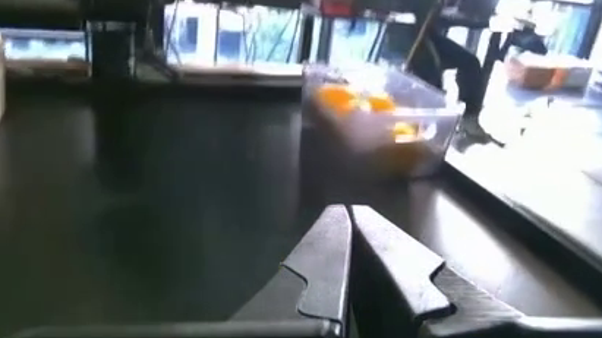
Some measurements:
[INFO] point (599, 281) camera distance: 0.384 m
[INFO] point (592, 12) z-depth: 4.443 m
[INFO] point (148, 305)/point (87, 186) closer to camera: Point (148, 305)
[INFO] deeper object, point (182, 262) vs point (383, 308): Point (182, 262)
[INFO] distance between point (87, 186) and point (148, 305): 0.172 m
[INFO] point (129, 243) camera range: 0.371 m
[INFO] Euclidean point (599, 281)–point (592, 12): 5.063 m
